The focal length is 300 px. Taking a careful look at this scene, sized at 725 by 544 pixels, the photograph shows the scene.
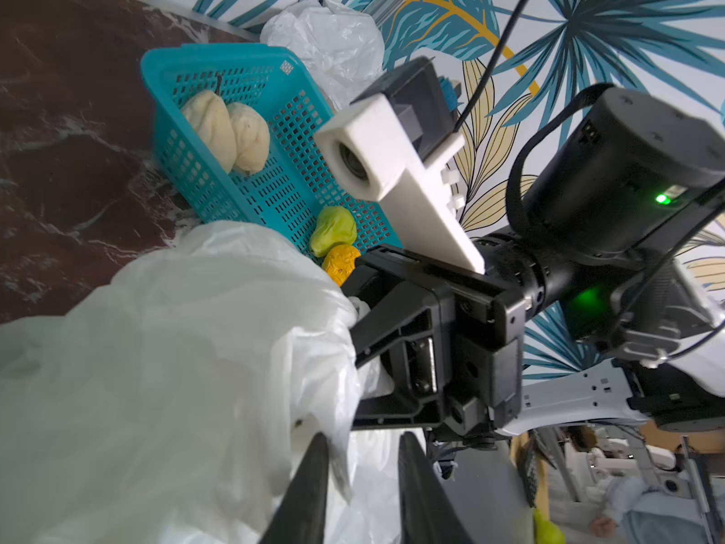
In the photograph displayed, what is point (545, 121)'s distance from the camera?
621 millimetres

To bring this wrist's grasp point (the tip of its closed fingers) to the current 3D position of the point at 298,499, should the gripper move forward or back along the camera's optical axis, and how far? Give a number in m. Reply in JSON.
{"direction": "back", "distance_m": 0.027}

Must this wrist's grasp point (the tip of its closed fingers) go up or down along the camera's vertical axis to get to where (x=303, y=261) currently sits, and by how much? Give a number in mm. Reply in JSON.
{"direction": "up", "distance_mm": 54}

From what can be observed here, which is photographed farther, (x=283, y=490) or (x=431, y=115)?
(x=431, y=115)

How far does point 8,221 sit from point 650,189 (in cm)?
41.2

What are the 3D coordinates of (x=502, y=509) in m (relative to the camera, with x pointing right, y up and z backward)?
(0.333, -0.528, -0.725)

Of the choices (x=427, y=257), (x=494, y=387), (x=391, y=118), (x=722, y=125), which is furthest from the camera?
(x=722, y=125)

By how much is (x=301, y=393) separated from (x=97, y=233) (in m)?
0.293

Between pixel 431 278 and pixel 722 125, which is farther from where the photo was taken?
pixel 722 125

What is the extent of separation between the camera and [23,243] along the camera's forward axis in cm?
24.0

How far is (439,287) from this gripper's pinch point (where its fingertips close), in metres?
0.065

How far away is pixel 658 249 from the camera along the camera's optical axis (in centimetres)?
16.5

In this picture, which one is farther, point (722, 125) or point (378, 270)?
point (722, 125)

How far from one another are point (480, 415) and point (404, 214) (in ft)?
0.308

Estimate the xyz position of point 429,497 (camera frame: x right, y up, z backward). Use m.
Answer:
(0.015, -0.047, -0.068)

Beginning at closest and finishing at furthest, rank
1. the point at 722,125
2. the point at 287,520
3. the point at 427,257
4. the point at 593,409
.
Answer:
1. the point at 287,520
2. the point at 427,257
3. the point at 593,409
4. the point at 722,125

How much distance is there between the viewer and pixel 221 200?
0.309m

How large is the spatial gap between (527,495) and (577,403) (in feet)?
2.101

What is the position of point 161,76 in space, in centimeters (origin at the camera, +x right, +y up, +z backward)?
(-17.6, 16.1, -26.7)

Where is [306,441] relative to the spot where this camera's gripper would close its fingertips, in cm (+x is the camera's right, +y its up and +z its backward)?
(-1.9, -0.2, -0.4)

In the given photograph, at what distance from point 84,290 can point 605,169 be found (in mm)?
371

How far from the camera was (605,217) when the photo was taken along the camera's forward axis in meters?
0.142

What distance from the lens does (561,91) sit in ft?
1.949

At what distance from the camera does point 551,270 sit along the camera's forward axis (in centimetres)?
17.1

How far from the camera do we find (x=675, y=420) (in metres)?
0.329

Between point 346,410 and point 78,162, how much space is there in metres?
0.345

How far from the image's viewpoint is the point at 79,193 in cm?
27.8
